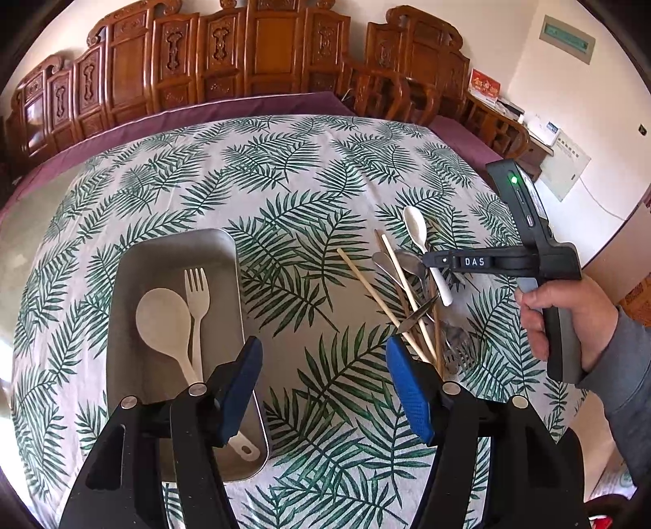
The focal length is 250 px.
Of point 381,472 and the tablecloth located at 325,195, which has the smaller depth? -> point 381,472
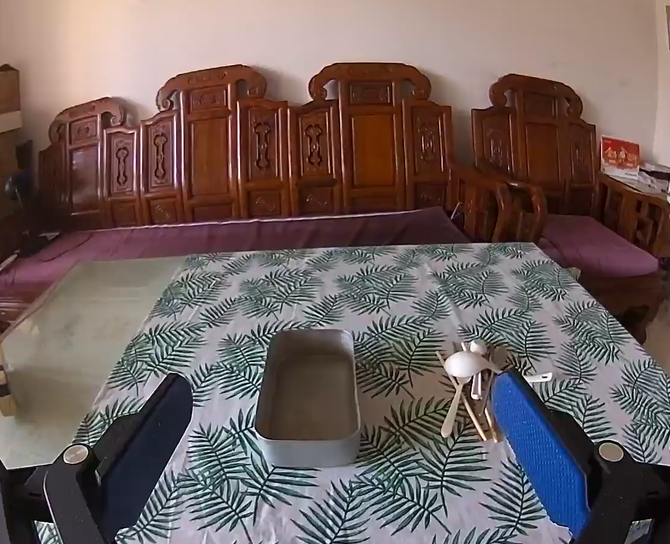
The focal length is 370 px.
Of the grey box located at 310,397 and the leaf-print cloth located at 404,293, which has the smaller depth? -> the grey box
